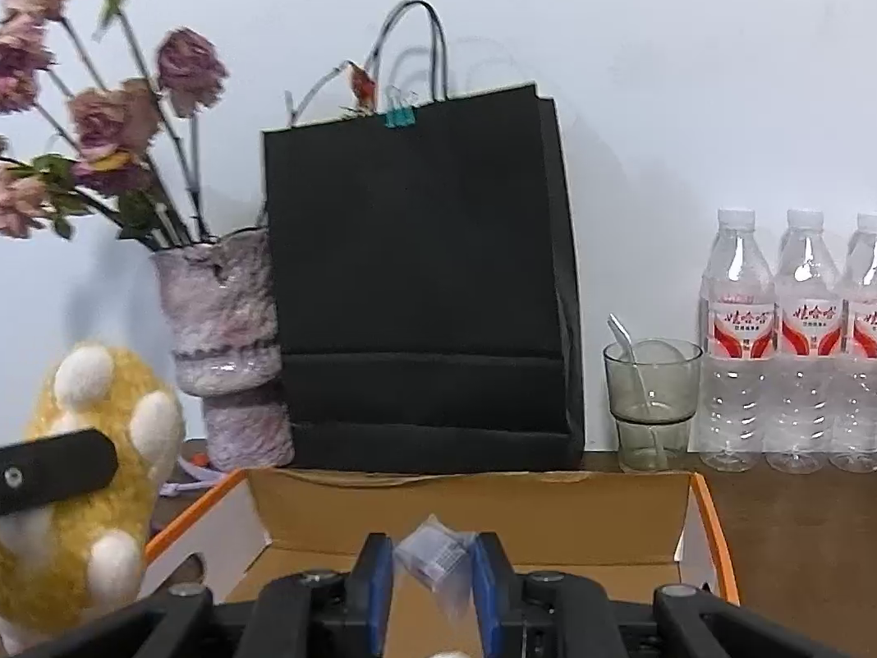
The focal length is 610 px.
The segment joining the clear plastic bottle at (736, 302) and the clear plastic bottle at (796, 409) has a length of 11 cm.
